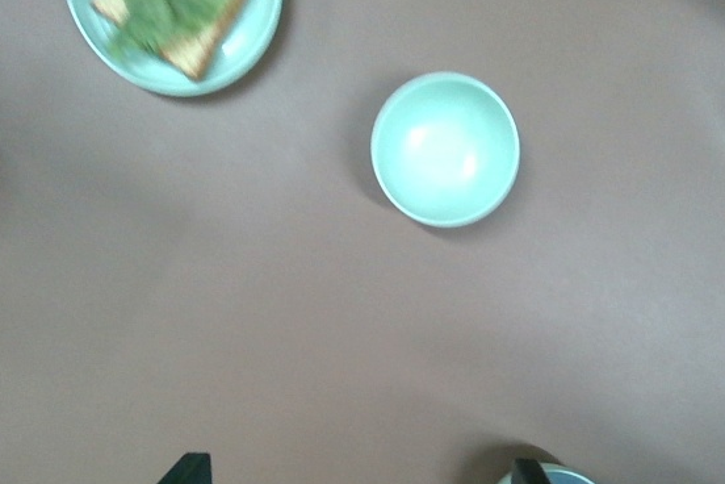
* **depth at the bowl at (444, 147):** 51 centimeters
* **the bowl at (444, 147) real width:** 14 centimeters
